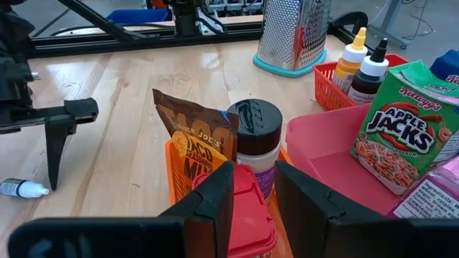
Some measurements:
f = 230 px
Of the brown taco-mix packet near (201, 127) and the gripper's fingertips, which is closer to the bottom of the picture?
The gripper's fingertips are closer to the bottom edge than the brown taco-mix packet near (201, 127).
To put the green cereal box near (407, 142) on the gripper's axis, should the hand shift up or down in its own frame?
In the gripper's frame, the vertical direction toward the green cereal box near (407, 142) is down.
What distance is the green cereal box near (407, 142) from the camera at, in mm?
The green cereal box near (407, 142) lies at roughly 220 mm from the camera.
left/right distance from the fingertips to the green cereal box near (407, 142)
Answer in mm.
The off-center distance of the green cereal box near (407, 142) from the gripper centerline is 158 mm to the right.
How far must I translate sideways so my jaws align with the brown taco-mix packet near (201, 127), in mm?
The lateral offset of the brown taco-mix packet near (201, 127) from the gripper fingertips is 33 mm to the left.
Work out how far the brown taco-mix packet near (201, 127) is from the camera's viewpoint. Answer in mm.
In camera coordinates, the brown taco-mix packet near (201, 127) has a depth of 177 mm.
